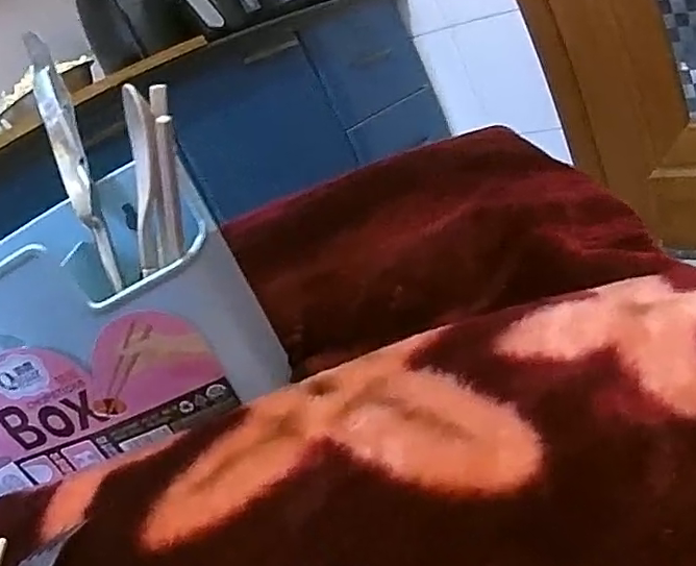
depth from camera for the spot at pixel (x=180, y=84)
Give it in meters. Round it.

Roughly 1.00 m.

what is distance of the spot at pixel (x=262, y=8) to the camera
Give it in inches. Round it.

Roughly 54 in.

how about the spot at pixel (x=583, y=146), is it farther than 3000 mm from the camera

No.

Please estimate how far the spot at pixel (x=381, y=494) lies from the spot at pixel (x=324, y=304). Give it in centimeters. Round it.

Roughly 16 cm.

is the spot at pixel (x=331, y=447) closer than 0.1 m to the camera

No.

